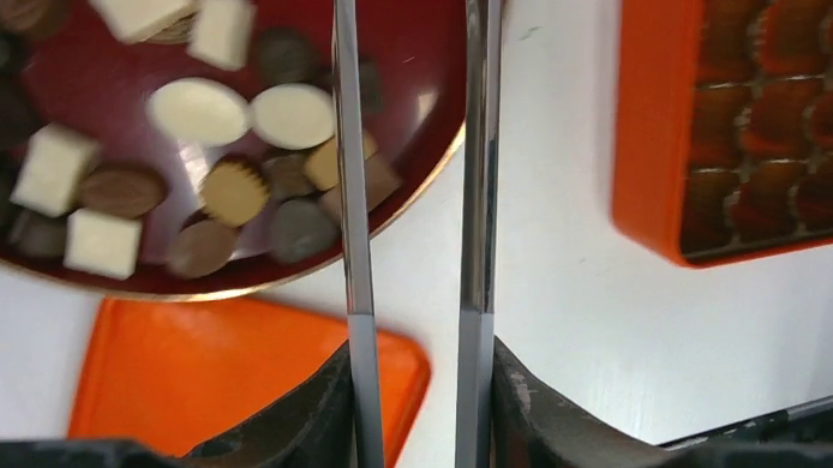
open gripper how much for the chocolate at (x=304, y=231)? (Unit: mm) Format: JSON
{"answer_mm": 34}
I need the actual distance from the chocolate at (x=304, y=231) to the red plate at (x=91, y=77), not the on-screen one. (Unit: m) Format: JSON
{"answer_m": 0.113}
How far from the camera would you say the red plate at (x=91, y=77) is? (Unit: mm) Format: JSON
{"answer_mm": 226}
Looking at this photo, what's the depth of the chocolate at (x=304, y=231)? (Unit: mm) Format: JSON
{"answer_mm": 257}
